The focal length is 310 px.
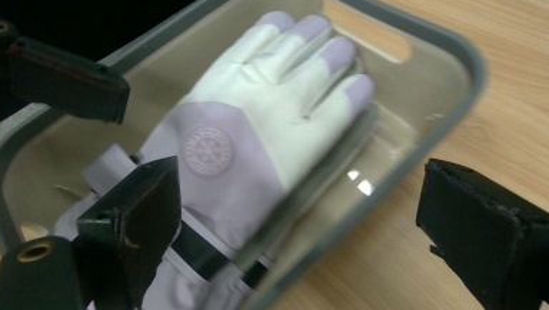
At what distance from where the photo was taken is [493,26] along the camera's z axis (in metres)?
0.295

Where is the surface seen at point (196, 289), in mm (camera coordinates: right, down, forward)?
(-41, 71, 160)

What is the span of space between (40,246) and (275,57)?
0.176m

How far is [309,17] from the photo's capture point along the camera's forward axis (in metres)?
0.240

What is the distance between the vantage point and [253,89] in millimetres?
197

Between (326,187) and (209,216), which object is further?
(326,187)

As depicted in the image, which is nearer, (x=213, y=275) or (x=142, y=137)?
(x=213, y=275)

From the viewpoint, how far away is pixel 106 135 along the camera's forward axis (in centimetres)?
23.6

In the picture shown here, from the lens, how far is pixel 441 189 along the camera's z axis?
8.4 cm

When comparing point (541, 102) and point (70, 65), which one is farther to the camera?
point (541, 102)

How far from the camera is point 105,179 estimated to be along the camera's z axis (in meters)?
0.173

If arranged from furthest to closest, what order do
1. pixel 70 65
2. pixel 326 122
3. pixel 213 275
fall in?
pixel 326 122 > pixel 213 275 > pixel 70 65

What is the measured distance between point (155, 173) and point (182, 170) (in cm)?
10.0

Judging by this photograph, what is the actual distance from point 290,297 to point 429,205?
0.480ft

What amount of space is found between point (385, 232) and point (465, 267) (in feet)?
0.481

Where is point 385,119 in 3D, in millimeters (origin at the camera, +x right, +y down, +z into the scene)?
(90, -29, 256)

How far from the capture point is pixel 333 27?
24.2 centimetres

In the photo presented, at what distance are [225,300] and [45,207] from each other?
0.472 ft

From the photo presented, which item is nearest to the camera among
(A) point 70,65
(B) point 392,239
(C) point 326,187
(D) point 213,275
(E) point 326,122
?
(A) point 70,65

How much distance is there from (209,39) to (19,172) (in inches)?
6.52

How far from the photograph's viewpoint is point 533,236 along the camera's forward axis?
0.061 metres

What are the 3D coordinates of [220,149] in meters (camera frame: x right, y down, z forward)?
(-0.032, -0.003, 0.184)

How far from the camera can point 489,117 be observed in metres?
0.250
